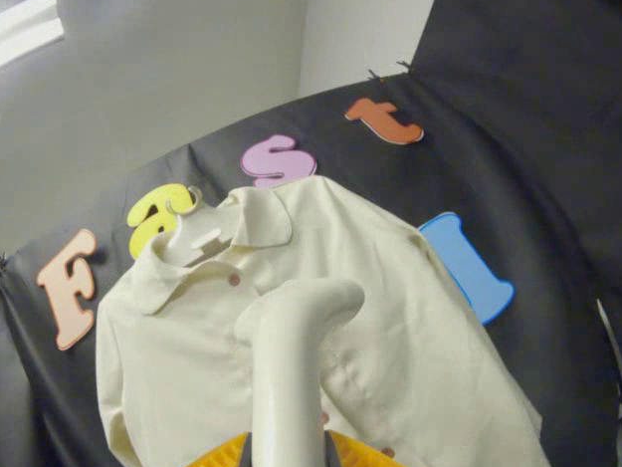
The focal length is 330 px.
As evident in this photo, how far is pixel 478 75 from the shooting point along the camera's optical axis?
973 mm

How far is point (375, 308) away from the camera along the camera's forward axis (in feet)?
1.106

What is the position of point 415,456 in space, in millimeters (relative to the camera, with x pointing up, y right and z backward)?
(-237, 107, -230)

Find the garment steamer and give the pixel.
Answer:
(289, 388)

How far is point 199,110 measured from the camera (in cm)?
223.3

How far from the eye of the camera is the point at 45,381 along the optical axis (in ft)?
1.894

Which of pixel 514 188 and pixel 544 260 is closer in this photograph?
pixel 544 260

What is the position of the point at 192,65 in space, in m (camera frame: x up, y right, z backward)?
(1.373, -0.762, -1.856)

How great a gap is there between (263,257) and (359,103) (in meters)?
0.946

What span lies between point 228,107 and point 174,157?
1640mm

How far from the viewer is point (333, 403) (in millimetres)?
268

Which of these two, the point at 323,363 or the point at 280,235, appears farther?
the point at 280,235

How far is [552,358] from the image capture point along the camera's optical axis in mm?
550

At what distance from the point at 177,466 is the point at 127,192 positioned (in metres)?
0.945

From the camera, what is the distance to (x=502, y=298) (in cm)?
66.2

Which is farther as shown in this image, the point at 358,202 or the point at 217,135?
the point at 217,135

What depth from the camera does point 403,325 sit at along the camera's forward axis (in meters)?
0.322

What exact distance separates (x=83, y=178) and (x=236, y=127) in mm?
1672

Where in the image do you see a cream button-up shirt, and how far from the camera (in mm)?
(434, 359), 292 mm
